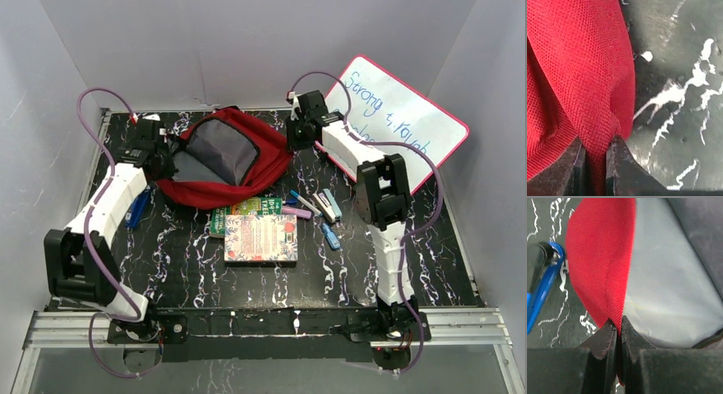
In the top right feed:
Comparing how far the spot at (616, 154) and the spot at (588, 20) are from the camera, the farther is the spot at (588, 20).
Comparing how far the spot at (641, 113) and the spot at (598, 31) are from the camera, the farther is the spot at (641, 113).
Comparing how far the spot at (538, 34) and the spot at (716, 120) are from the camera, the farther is the spot at (716, 120).
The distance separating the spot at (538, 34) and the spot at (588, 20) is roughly 0.021 meters.
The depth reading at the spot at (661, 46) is 0.193 meters.
